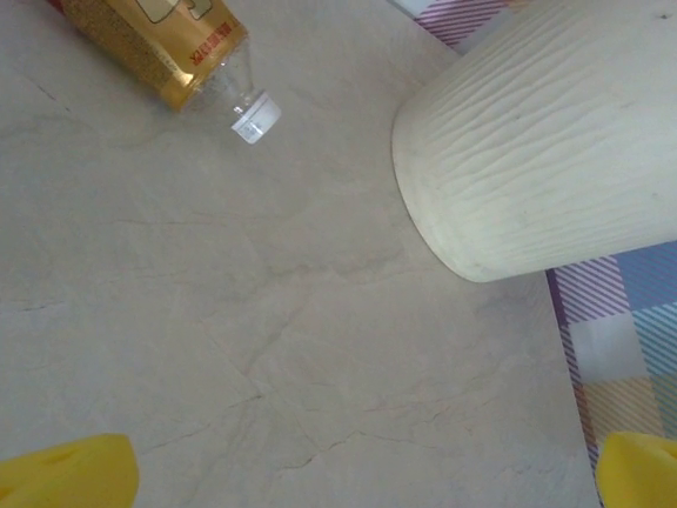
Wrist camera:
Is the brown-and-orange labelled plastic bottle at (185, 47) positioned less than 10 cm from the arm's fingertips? No
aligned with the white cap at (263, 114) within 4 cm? No
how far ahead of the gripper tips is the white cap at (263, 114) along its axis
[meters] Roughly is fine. 0.23 m
